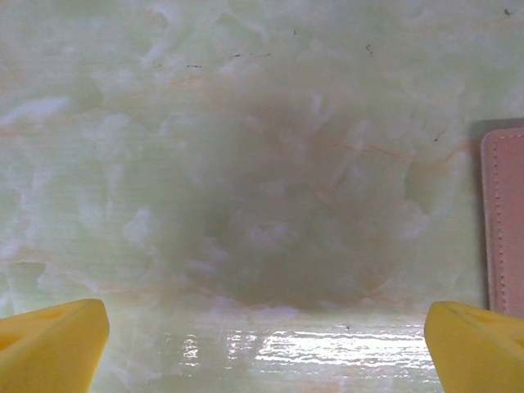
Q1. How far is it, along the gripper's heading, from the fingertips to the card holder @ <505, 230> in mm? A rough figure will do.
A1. Looks like 33 millimetres.

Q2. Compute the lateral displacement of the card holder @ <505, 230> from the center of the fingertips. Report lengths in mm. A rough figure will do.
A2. Probably 92 millimetres right.

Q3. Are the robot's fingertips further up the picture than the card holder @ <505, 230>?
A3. No.

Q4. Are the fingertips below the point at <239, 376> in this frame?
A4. No.

